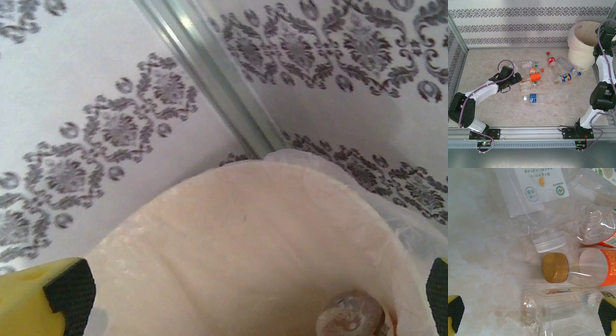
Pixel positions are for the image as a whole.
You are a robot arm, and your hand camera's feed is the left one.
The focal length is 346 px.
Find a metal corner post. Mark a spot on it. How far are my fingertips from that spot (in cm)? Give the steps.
Where the fingertips would meet: at (261, 275), depth ~ 9.3 cm
Metal corner post: at (189, 45), depth ~ 30.4 cm
Forward = object depth - fingertip depth = 30.4 - 9.3 = 21.1 cm
Right of the fingertips ~ -6.2 cm
Down from the fingertips ~ -12.3 cm
Distance = sqrt(forward**2 + right**2 + down**2) = sqrt(21.1**2 + (-6.2)**2 + (-12.3)**2) = 25.2 cm
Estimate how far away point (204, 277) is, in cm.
30.3
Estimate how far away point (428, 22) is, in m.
0.149
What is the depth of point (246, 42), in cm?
27.6
